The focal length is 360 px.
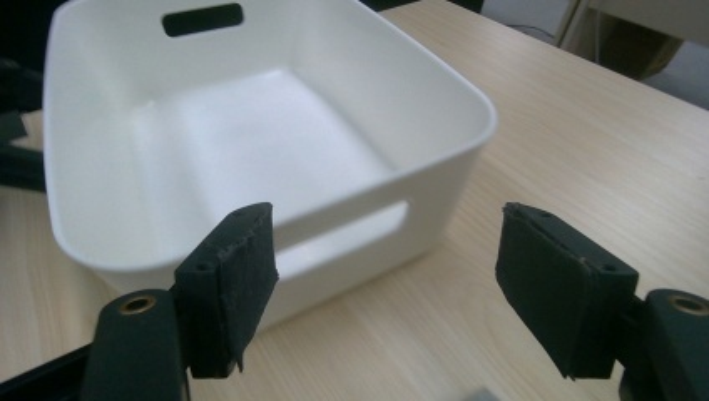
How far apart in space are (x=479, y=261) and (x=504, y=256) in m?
0.147

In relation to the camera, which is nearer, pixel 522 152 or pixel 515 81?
pixel 522 152

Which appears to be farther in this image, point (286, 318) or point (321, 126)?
point (321, 126)

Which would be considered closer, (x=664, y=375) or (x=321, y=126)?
(x=664, y=375)

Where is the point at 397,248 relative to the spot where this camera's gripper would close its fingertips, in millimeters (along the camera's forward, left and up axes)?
(96, -16, -21)

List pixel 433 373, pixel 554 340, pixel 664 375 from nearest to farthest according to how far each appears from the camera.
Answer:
pixel 664 375
pixel 554 340
pixel 433 373

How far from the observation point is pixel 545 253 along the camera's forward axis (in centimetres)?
7.8

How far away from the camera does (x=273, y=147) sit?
0.305 m

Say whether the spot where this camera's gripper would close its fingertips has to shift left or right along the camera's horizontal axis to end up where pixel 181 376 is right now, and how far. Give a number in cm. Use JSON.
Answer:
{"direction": "left", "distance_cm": 3.2}

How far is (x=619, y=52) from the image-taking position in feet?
4.599

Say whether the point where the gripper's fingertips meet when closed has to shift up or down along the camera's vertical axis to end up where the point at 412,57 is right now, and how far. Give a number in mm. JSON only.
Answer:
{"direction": "up", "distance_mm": 100}

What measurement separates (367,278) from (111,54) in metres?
0.280

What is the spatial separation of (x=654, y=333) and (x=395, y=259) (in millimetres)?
163

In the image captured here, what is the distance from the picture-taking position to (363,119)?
308 mm

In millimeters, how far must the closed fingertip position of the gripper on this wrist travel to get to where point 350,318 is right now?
113

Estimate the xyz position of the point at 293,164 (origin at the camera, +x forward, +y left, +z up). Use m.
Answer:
(0.292, 0.048, 0.029)

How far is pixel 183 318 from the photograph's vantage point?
0.218 feet

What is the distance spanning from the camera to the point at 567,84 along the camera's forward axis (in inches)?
14.76

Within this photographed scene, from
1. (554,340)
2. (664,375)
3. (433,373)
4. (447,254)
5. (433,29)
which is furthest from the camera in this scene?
(433,29)

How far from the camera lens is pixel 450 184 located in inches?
7.40

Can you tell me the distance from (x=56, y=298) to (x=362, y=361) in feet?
0.610

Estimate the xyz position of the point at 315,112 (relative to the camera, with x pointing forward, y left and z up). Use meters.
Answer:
(0.335, 0.036, 0.081)

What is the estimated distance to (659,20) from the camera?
1.120m

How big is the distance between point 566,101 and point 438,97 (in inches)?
7.99

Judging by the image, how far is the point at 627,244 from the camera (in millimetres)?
241

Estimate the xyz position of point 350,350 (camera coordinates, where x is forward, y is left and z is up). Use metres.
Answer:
(0.196, 0.002, -0.081)
